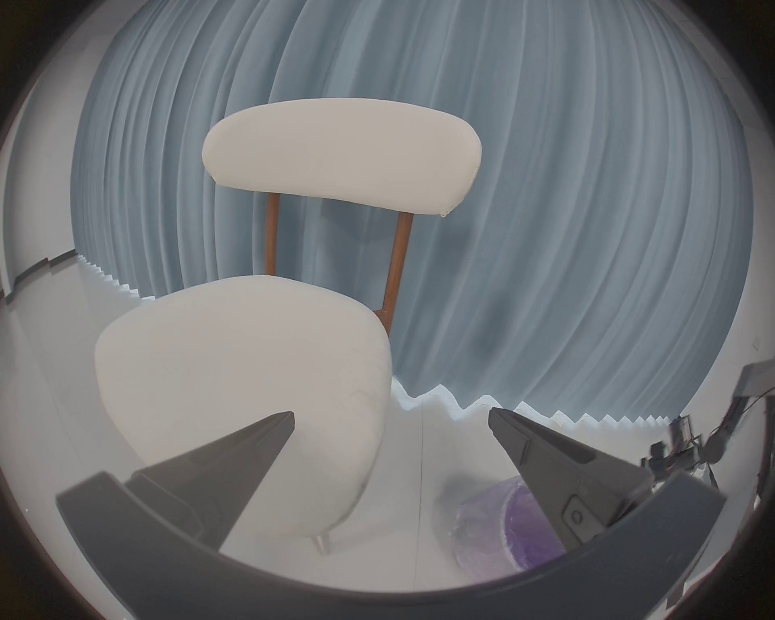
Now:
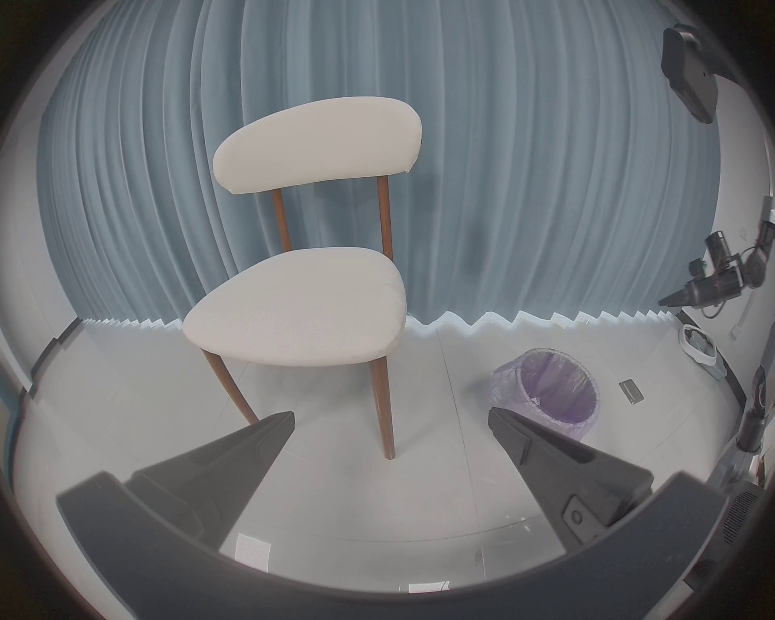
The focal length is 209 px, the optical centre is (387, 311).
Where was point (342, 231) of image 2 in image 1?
[342, 267]
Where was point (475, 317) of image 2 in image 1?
[470, 400]
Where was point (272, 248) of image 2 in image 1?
[256, 263]
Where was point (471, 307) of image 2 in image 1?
[469, 389]
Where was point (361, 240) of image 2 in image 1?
[361, 284]
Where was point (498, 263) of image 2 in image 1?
[512, 347]
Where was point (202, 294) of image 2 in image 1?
[180, 283]
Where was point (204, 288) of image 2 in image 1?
[182, 277]
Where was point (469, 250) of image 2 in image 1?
[485, 326]
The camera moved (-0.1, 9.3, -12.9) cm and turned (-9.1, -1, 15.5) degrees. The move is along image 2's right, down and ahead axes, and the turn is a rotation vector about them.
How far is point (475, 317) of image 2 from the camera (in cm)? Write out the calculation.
Same point in image 1: (470, 400)
Lens distortion: too large to triangulate
Depth ≈ 83.5 cm
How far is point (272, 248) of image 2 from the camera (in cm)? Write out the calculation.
Same point in image 1: (256, 263)
Lens distortion: too large to triangulate
Depth ≈ 63.6 cm
